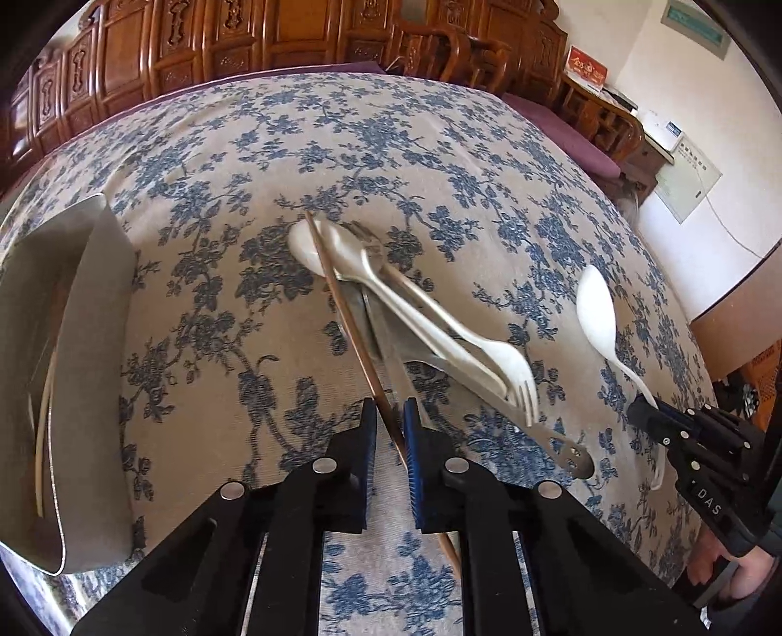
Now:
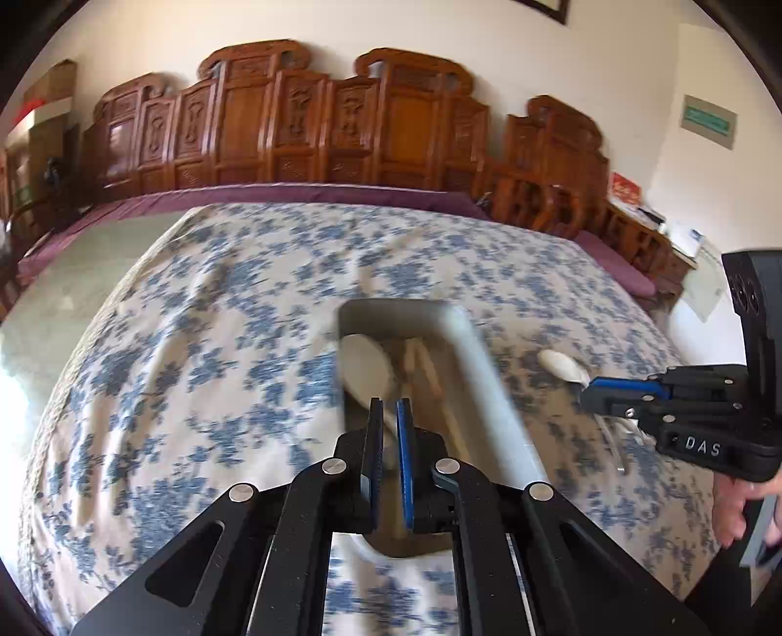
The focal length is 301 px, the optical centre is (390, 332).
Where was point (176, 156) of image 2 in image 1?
[67, 107]
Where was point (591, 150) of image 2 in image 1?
[544, 21]
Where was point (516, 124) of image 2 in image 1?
out of view
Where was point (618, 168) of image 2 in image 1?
[578, 44]
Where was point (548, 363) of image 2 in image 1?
[295, 245]
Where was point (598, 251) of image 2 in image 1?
[544, 119]
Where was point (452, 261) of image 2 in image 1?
[246, 122]
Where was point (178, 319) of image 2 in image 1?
out of view
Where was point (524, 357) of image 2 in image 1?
[260, 239]
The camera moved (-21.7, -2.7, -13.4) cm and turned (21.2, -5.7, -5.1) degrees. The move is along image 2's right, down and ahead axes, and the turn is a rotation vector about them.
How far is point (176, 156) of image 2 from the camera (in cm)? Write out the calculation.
In image 1: (67, 107)
Lens distortion: too large to triangulate
Depth by eye ≈ 90.5 cm
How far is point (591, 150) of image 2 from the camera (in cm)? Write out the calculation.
In image 1: (544, 21)
Lens distortion: too large to triangulate
Depth by eye ≈ 111.7 cm
